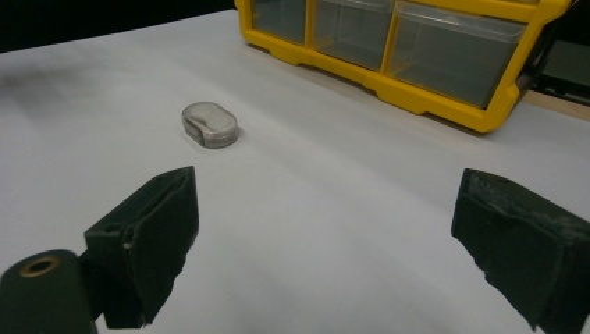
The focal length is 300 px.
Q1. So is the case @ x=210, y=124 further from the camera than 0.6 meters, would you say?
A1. No

